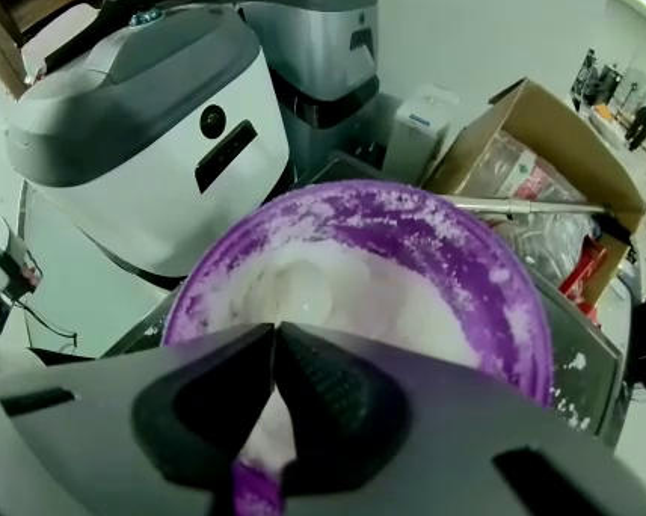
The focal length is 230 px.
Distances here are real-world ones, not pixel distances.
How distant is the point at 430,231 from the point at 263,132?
0.41 meters

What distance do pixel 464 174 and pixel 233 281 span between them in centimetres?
51.7

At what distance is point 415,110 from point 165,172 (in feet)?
2.53

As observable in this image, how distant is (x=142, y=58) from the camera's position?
5.65 inches

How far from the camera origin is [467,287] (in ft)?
0.43

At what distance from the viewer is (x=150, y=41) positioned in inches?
5.44

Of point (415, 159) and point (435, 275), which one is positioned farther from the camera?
point (415, 159)

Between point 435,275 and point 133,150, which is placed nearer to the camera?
point 435,275

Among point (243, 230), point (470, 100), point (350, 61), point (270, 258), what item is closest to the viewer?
point (243, 230)

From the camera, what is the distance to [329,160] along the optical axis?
1.100ft

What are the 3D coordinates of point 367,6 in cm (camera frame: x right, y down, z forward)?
(20.1, -80.7, 48.5)

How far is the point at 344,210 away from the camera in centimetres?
12.8

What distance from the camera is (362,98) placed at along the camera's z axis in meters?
0.81

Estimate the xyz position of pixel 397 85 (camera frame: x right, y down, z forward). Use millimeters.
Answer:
(385, -770, 866)

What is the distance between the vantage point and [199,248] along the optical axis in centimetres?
40.2

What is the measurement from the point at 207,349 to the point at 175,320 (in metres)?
0.02

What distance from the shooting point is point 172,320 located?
8.4 centimetres

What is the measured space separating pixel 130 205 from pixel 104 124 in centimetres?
11.9

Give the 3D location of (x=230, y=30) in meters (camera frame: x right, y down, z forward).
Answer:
(-0.129, -0.347, 0.221)

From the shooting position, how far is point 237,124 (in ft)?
1.07

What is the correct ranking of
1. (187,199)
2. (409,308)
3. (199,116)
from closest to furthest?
(409,308)
(199,116)
(187,199)

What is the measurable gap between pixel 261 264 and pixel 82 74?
1.025ft

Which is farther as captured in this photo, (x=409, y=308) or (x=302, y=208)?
(x=409, y=308)
